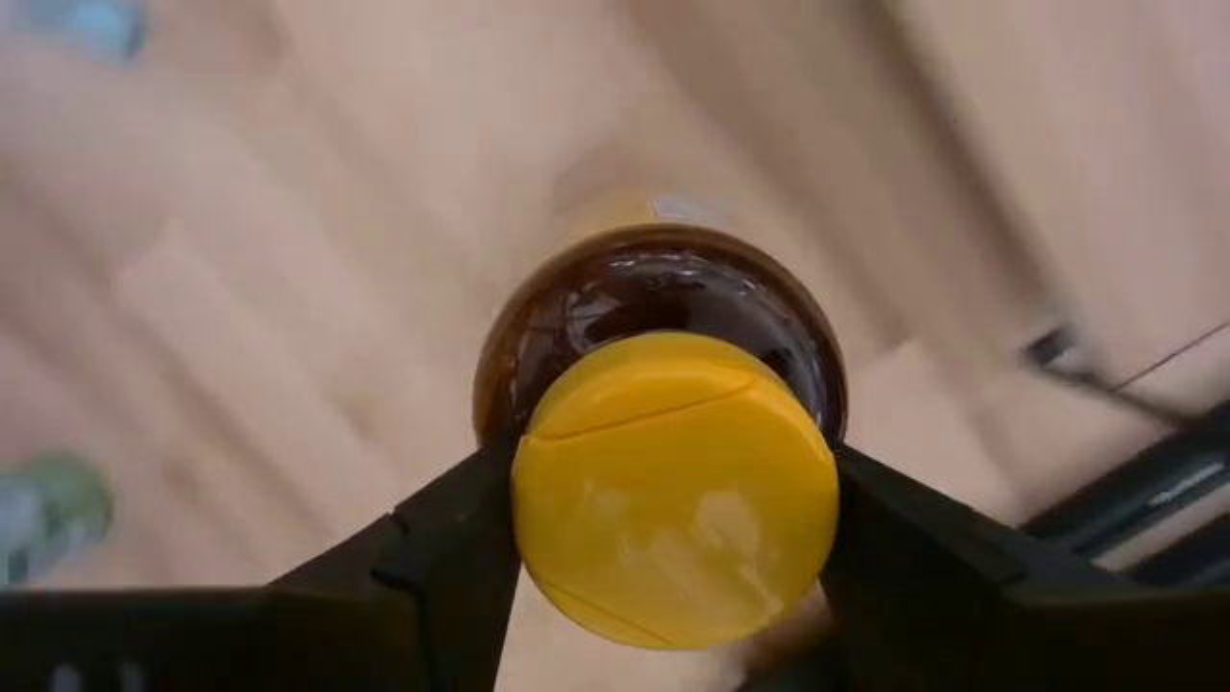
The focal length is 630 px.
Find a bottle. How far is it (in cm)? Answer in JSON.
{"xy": [660, 375], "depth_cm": 8.3}
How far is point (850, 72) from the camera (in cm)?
25.4
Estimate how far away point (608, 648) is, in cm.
32.3
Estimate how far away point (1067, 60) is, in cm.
21.4
